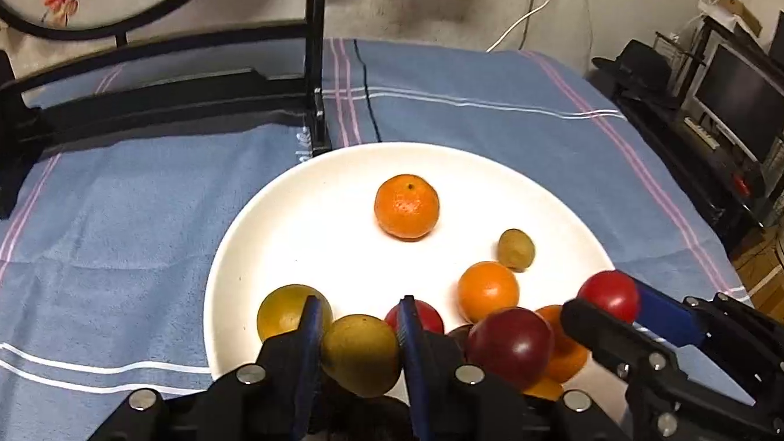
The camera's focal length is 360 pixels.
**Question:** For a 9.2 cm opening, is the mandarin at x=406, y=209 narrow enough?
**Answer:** yep

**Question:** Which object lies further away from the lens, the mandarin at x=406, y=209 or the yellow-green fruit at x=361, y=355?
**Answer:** the mandarin

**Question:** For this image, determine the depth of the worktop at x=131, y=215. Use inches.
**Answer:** 9 in

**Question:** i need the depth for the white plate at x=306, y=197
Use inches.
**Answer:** 9 in

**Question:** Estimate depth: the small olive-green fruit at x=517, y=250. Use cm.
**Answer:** 22 cm

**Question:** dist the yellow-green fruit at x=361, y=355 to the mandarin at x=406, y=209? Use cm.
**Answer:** 13 cm

